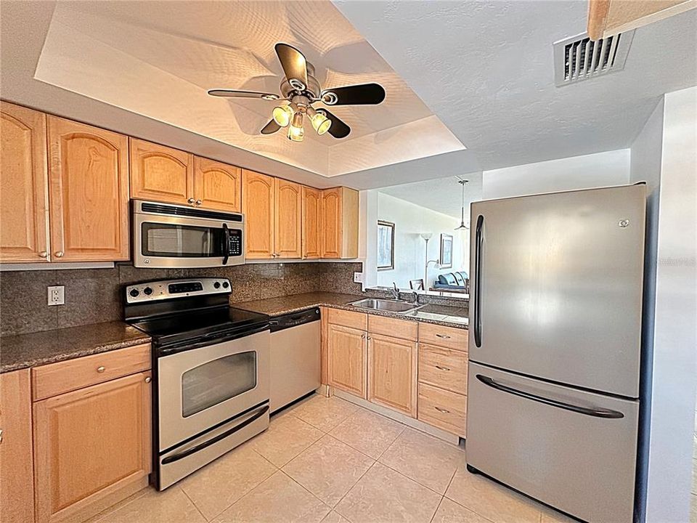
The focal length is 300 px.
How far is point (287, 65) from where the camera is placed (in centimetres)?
128

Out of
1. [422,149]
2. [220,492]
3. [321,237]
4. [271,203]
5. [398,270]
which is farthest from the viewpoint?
[398,270]

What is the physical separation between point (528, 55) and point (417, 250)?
5.39m

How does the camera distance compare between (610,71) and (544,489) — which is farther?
(544,489)

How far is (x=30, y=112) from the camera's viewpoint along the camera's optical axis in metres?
1.50

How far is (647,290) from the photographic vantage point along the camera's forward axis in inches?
58.9

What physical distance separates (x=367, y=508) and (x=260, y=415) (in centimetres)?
102

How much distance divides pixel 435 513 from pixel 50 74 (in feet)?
9.25

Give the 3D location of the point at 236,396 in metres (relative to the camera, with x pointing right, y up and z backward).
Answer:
(-0.79, -0.96, -2.13)

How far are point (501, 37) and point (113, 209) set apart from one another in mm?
2134

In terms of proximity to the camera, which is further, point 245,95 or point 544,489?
point 544,489

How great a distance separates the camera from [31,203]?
1.53 metres

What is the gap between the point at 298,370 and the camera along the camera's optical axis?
2723 mm

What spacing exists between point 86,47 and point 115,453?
2027 mm

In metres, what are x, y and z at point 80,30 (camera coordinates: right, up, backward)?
(-1.21, 1.04, -1.37)

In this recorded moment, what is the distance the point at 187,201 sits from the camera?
2.16 meters

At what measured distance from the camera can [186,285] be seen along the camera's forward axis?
2.42 metres

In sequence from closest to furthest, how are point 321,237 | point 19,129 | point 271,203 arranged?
point 19,129, point 271,203, point 321,237

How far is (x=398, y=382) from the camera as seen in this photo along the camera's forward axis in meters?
2.50

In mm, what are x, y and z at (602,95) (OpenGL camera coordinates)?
(1131, 739, -1349)

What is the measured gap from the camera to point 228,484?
1.85m

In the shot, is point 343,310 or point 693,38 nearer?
point 693,38

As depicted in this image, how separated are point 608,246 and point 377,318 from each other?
1608mm
